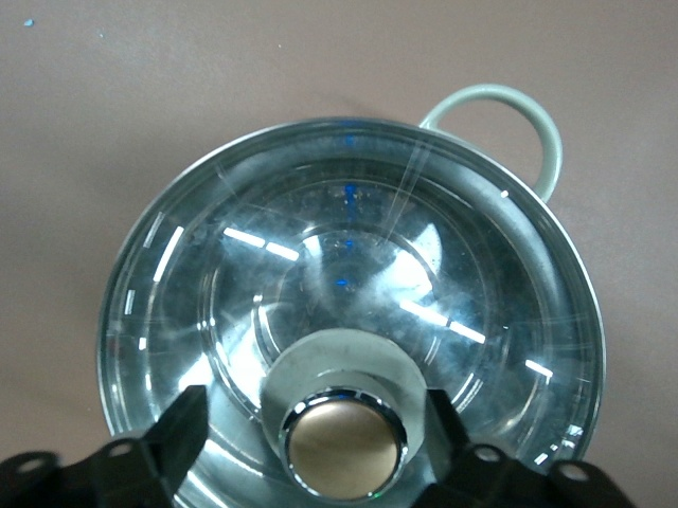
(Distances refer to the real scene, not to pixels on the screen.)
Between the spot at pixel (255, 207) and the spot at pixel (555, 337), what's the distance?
16.3 cm

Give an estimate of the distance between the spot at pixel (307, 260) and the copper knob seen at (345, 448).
14.2 cm

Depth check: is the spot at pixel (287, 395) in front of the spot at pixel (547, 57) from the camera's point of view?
yes

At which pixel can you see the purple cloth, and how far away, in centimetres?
I can't find the purple cloth in this picture.

